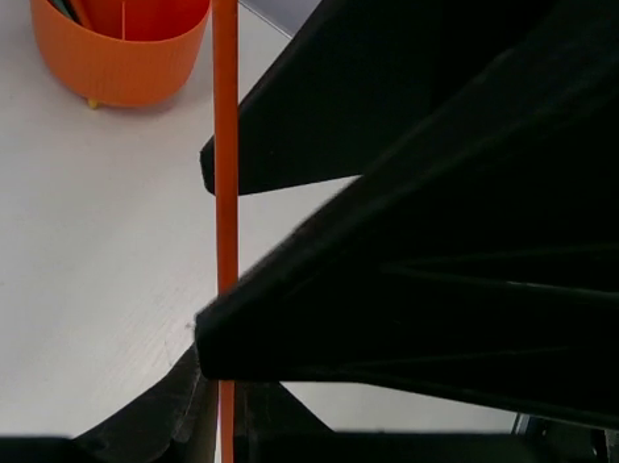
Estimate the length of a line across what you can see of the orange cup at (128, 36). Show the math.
Actual size ≈ 13.7 cm
Edges: (36, 36), (202, 36)
Apparent size = 202 - 36 = 166 px
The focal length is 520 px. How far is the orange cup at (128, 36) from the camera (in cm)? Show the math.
Distance = focal length × actual size / apparent size = 520 × 13.7 / 166 = 42.9 cm
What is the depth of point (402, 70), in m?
0.126
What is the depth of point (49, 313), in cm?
38.8
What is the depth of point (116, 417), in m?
0.088
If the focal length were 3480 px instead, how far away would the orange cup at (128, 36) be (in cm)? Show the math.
Distance = focal length × actual size / apparent size = 3480 × 13.7 / 166 = 287.2 cm
